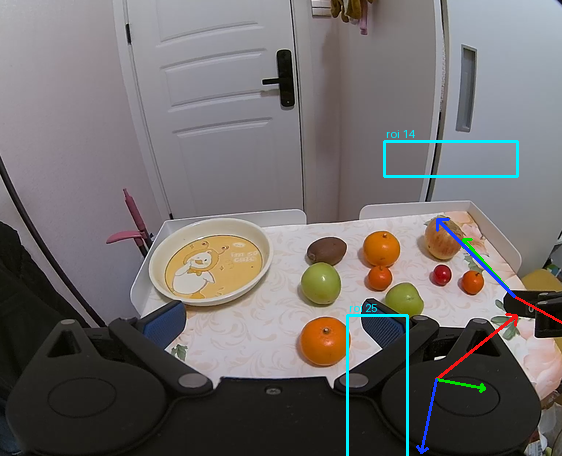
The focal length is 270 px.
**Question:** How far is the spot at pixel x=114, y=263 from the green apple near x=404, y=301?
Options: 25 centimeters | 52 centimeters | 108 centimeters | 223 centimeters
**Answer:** 108 centimeters

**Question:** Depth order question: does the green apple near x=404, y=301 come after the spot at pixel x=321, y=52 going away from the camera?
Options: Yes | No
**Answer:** No

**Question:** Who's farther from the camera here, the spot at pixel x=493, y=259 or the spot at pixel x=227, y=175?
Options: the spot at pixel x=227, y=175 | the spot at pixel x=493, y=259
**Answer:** the spot at pixel x=227, y=175

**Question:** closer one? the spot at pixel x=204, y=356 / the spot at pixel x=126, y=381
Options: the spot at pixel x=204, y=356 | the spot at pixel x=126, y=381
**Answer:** the spot at pixel x=126, y=381

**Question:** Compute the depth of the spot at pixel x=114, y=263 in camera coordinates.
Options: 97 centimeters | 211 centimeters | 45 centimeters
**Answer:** 97 centimeters

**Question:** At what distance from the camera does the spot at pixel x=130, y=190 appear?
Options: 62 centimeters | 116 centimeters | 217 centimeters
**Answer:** 116 centimeters

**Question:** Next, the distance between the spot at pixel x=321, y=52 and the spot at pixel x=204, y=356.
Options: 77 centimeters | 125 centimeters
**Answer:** 125 centimeters

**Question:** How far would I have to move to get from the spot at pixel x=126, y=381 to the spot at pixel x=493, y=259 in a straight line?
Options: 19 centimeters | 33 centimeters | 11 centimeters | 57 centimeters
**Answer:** 57 centimeters

